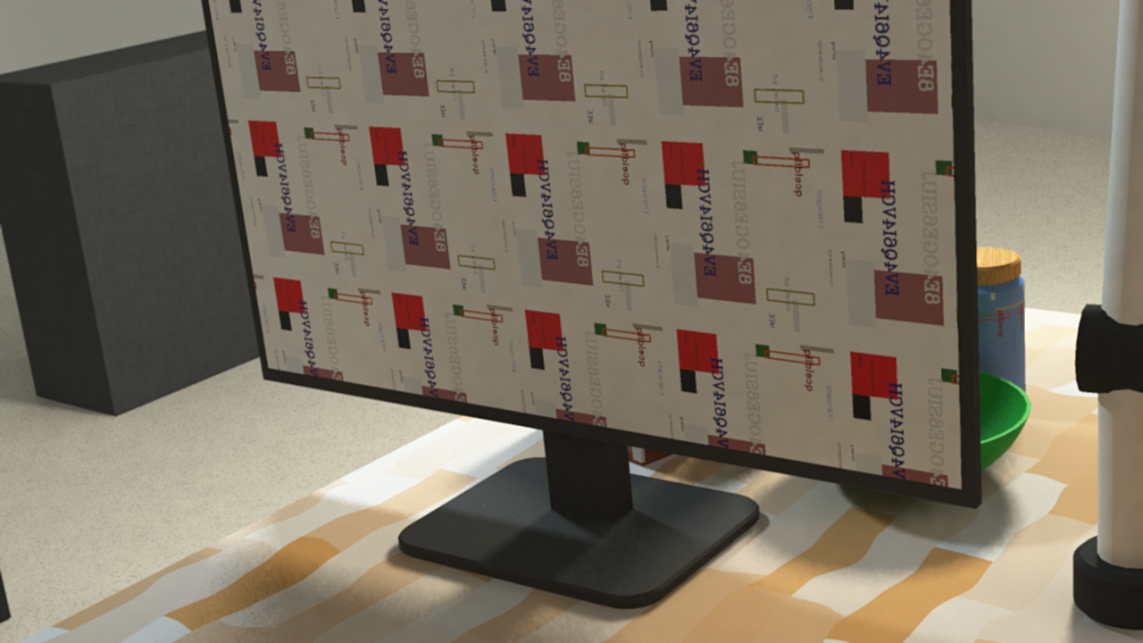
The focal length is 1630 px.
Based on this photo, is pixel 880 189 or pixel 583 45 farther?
pixel 583 45

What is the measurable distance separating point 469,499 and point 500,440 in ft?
0.451

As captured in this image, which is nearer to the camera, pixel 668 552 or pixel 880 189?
pixel 880 189

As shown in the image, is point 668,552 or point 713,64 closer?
point 713,64

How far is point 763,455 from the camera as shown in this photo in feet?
3.403

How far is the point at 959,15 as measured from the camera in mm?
871

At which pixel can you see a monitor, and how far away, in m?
(619,252), 1.054 m

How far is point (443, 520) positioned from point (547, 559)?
11.0 centimetres

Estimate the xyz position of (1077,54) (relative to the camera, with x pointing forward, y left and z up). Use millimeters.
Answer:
(5559, -1726, 913)

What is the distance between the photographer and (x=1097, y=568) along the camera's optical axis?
37.85 inches

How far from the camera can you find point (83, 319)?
3.765 meters

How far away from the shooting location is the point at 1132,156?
2.997ft

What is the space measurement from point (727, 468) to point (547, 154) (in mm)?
313

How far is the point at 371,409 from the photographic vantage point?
3693mm

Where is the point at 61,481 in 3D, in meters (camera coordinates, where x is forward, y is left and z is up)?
(3.455, 1.082, -0.340)

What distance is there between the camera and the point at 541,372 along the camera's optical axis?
112.6cm

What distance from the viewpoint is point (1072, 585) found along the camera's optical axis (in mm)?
1016

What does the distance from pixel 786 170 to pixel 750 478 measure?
0.329 m
